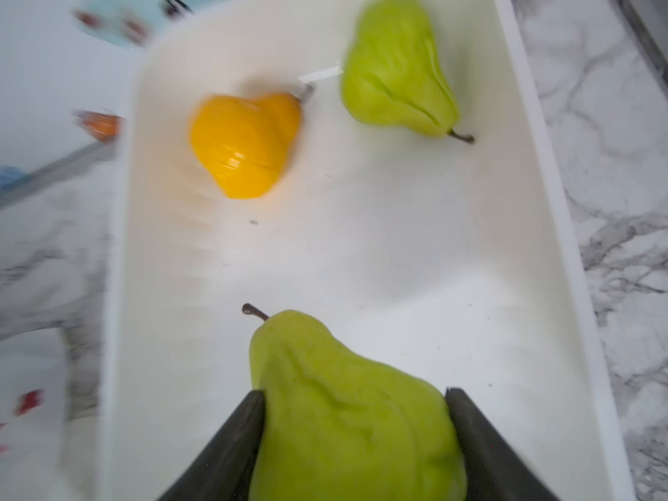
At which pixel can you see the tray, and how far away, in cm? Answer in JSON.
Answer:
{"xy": [378, 260], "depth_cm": 20.1}

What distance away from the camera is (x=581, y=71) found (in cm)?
18.2

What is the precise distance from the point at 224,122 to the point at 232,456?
174 mm

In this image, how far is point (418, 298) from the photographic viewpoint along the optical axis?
190 millimetres

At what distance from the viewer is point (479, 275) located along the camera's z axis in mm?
179

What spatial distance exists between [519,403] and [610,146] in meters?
0.163

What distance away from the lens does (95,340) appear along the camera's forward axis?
0.874 ft

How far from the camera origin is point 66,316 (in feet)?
0.920

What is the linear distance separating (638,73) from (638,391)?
18.7 cm

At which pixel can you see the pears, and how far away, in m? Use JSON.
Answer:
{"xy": [396, 74], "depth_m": 0.163}

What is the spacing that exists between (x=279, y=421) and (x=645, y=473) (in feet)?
0.692

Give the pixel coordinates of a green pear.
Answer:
(349, 416)

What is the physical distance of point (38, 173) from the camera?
13.25 inches

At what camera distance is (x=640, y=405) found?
0.150 m

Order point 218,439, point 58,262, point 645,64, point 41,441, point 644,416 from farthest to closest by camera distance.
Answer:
1. point 58,262
2. point 41,441
3. point 645,64
4. point 644,416
5. point 218,439

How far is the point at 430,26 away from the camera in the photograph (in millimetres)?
165

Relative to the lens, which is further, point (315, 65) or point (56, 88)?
point (56, 88)

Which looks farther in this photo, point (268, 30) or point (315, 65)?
point (315, 65)

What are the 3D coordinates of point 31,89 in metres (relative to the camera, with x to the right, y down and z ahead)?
(-0.276, -0.137, 0.270)

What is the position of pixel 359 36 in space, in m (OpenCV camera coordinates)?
(0.017, -0.124, 0.172)
